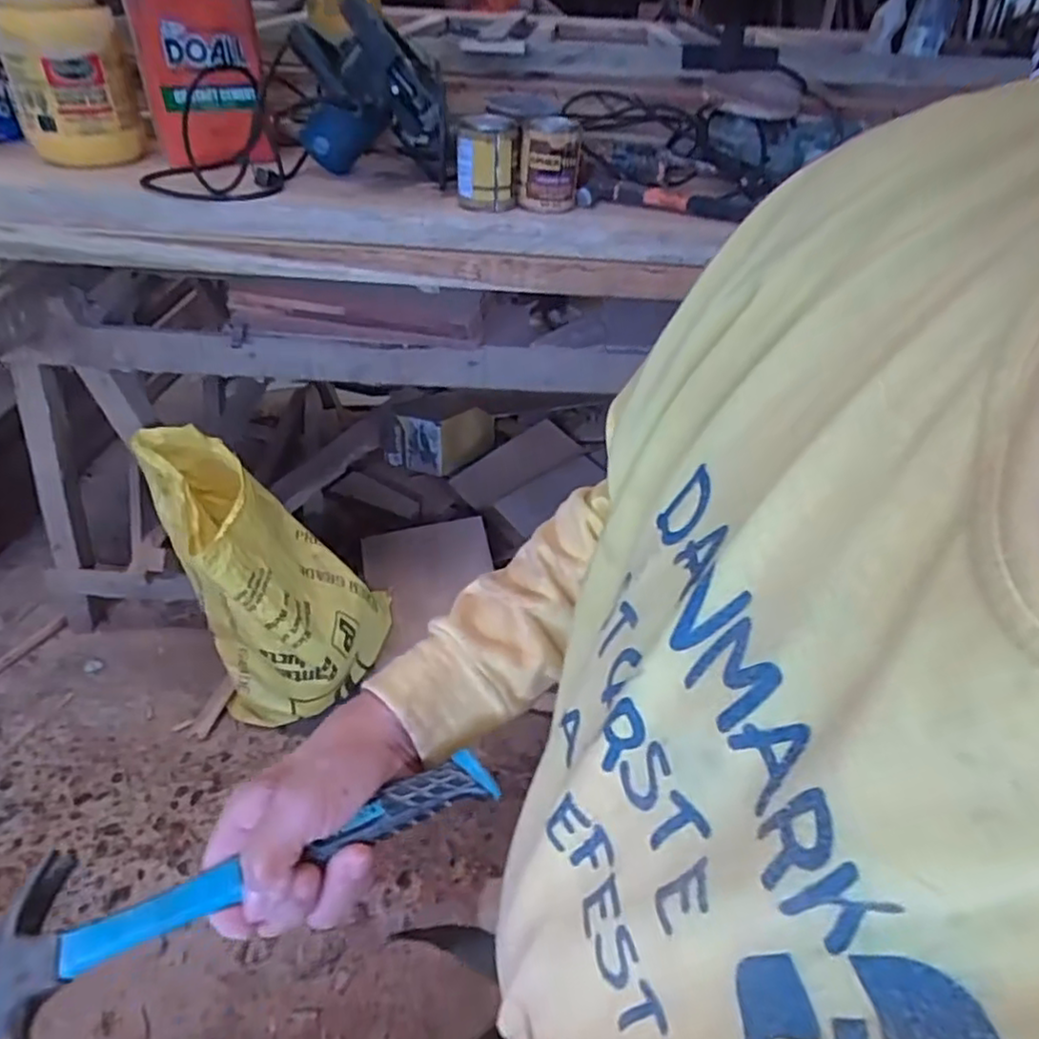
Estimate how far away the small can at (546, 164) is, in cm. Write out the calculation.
Edge pixels: (551, 116), (549, 213)
True size ≈ 13.9 cm
Apparent size = √((551 − 549)² + (213 − 116)²) = 97 px
Focal length ≈ 690 px
Depth = focal length × true size ÷ apparent size = 690 × 13.9 ÷ 97 = 98.9 cm
